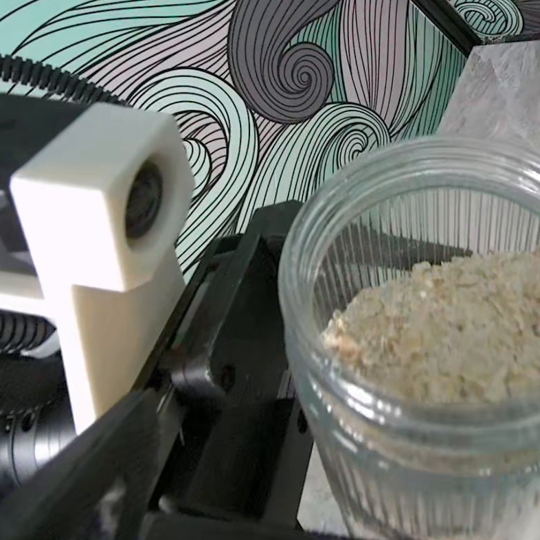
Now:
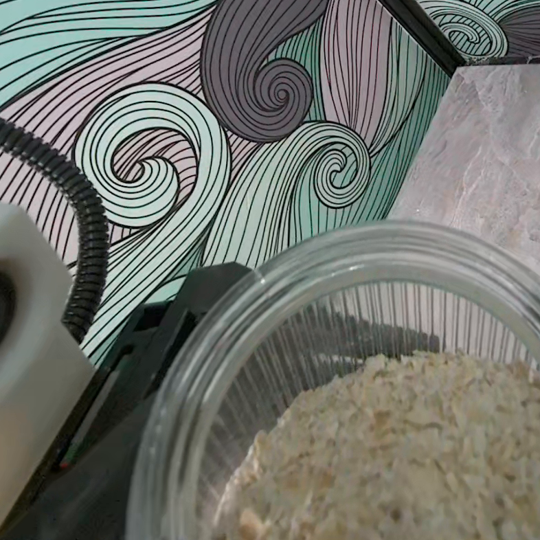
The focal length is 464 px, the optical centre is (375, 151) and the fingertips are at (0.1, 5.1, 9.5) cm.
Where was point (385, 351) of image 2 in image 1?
[428, 259]
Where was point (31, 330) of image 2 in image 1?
[171, 217]
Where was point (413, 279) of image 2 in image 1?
[455, 184]
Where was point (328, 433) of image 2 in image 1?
[395, 300]
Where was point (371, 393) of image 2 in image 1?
[425, 275]
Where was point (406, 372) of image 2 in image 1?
[449, 266]
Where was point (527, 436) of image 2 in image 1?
out of view
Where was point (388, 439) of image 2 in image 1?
[445, 292]
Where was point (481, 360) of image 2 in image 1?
[510, 251]
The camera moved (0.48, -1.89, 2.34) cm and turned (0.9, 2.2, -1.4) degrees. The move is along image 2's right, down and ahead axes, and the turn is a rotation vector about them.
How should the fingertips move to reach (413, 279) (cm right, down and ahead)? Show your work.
Same point in image 1: (455, 184)
Lens distortion: small
Corrected for the turn = (455, 184) rotated by (-0.9, -2.2, 1.4) degrees = (436, 193)
Parallax in y = 193 − 279 = -86 px
Pixels from centre = 193 − 151 = 42 px
Depth = (focal length × move down − pixels from centre × move ahead) ÷ parallax = (464 × (-1.89) − 42 × 2.34) ÷ (-86) = (-876.96 − 98.28) ÷ (-86) = -975.24 ÷ (-86) = 11.3 cm
Right of the camera ≈ 0.9 cm
Down from the camera ≈ 2.9 cm
Offset = (right, down, depth) − fingertips = (0.9, 2.9, 11.3) − (0.1, 5.1, 9.5) = (0.8, -2.2, 1.8) cm
Would the fingertips close on that exact spot? no
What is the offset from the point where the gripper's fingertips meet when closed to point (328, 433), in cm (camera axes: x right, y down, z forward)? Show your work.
Same point in image 1: (395, 300)
Lens distortion: small
Corrected for the turn = (395, 300) rotated by (-0.9, -2.2, 1.4) degrees = (373, 308)
Parallax in y = 308 − 433 = -125 px
Pixels from centre = 308 − 151 = 157 px
Depth = (focal length × move down − pixels from centre × move ahead) ÷ parallax = (464 × (-1.89) − 157 × 2.34) ÷ (-125) = (-876.96 − 367.38) ÷ (-125) = -1244.34 ÷ (-125) = 10.0 cm
Right of the camera ≈ -1.0 cm
Down from the camera ≈ 5.7 cm
Offset = (right, down, depth) − fingertips = (-1.0, 5.7, 10.0) − (0.1, 5.1, 9.5) = (-1.1, 0.6, 0.5) cm
Would the fingertips close on that exact spot? yes
